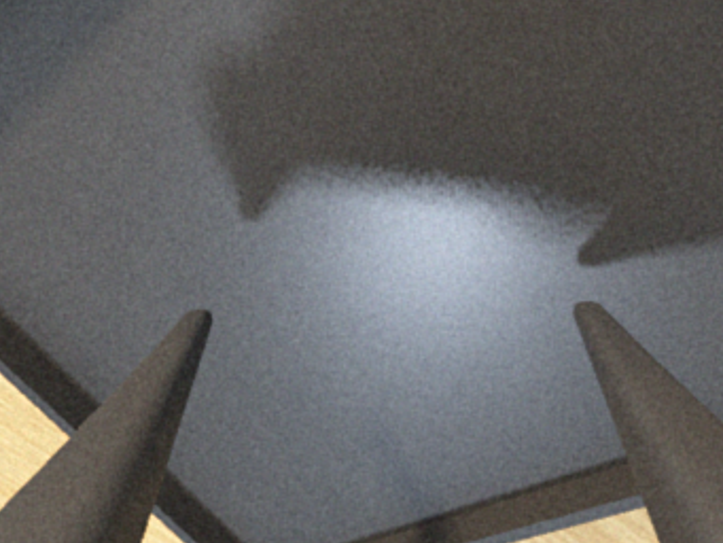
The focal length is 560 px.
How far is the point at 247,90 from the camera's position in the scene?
0.363ft

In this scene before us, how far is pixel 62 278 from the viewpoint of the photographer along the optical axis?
0.15 metres

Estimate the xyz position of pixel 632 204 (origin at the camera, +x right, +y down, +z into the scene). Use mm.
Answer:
(52, -13, 105)

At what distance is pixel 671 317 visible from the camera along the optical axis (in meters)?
0.12

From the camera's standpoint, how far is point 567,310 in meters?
0.12

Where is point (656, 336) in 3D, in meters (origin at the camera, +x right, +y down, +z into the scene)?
(0.062, 0.014, 0.118)

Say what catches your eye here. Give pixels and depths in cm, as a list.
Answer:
- tray [393,179]: 11.3 cm

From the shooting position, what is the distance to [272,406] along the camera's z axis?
0.500 ft

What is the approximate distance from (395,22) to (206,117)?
0.04 meters

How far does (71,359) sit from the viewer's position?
16.0cm

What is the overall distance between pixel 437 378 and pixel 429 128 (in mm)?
61

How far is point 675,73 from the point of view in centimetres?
9.3

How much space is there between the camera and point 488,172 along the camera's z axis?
108 millimetres

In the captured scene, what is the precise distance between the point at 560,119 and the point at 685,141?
0.072 feet
